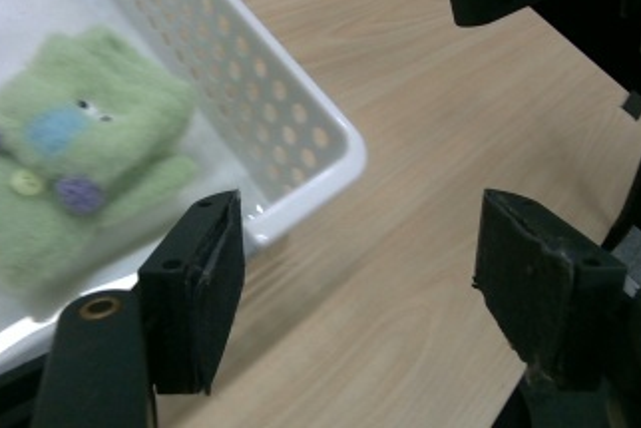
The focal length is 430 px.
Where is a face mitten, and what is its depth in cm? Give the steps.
Location: (68, 162)
Opposite edges: (0, 87), (121, 222)
Size in the image = √((121 − 0)² + (222 − 87)²) = 181 px
Actual size ≈ 7.3 cm
Distance = focal length × actual size / size in the image = 430 × 7.3 / 181 = 17.3 cm
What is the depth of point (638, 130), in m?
0.426
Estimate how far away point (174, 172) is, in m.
0.202
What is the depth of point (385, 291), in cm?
24.3
